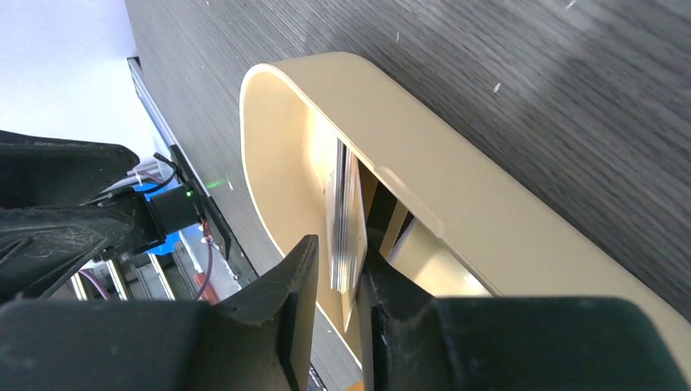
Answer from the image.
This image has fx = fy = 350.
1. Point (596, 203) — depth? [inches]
about 3.7 in
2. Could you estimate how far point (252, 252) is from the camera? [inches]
about 16.7 in
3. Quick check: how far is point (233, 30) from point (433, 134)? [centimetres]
about 18.7 cm
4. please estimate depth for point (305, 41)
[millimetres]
about 174 mm
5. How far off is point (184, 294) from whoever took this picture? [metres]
about 3.785 m
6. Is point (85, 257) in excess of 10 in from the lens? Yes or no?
no
